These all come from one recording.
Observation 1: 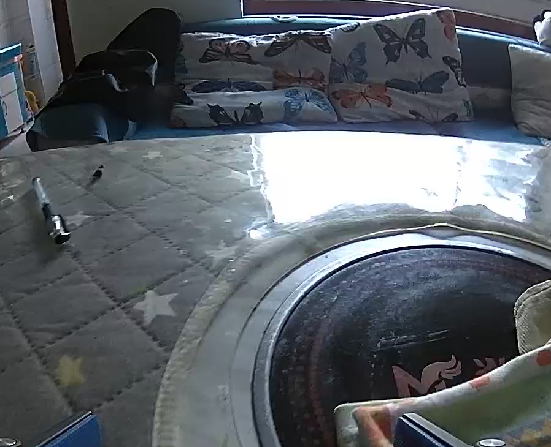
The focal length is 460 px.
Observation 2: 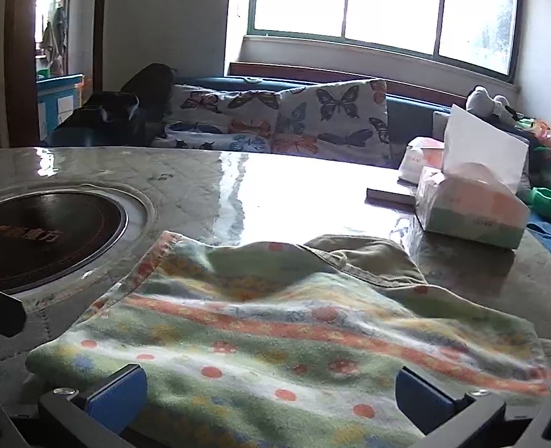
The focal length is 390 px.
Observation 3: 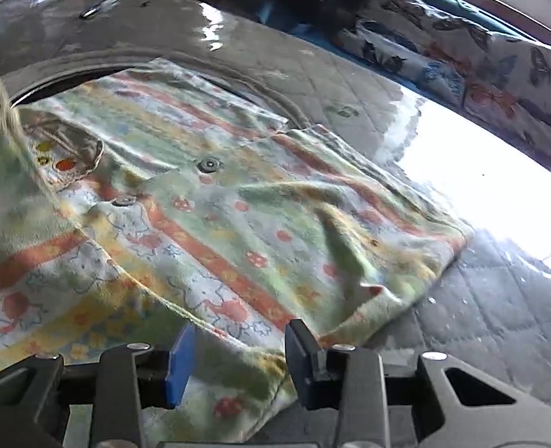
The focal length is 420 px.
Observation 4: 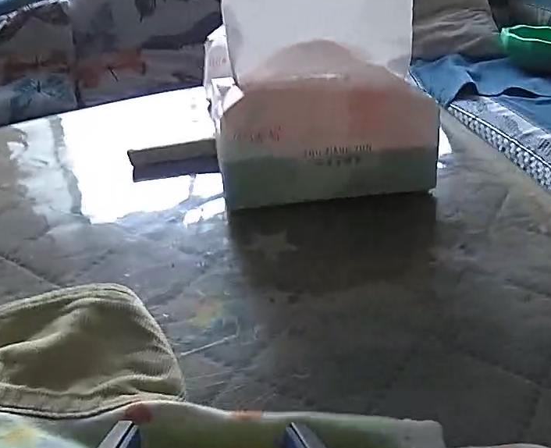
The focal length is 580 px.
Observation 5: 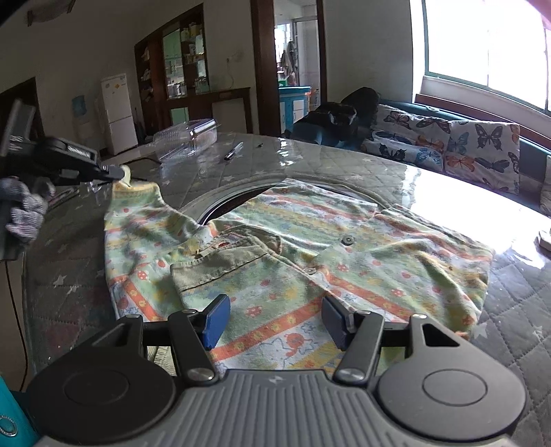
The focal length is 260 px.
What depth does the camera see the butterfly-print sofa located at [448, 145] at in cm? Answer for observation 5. 137
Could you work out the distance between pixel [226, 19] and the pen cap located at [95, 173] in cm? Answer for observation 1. 171
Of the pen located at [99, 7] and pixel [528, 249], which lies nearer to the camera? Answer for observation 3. pixel [528, 249]
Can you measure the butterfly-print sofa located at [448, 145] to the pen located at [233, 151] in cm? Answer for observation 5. 156
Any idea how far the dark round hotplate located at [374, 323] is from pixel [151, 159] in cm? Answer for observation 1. 30
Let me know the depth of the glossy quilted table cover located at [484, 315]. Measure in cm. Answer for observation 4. 24
